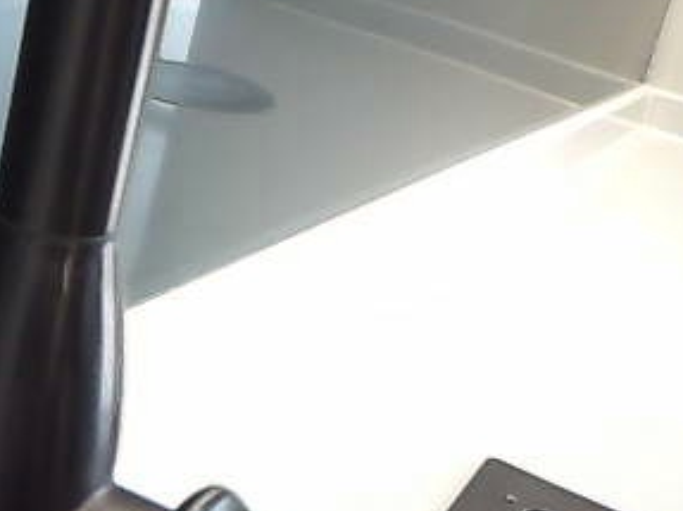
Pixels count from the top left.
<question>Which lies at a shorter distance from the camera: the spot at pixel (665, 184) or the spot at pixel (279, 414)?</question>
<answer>the spot at pixel (279, 414)</answer>
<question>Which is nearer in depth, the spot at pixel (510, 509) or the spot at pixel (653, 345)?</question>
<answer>the spot at pixel (510, 509)</answer>
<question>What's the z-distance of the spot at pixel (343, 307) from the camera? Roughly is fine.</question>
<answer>58 cm</answer>
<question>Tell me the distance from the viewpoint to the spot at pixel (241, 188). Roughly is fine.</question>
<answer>48 cm</answer>
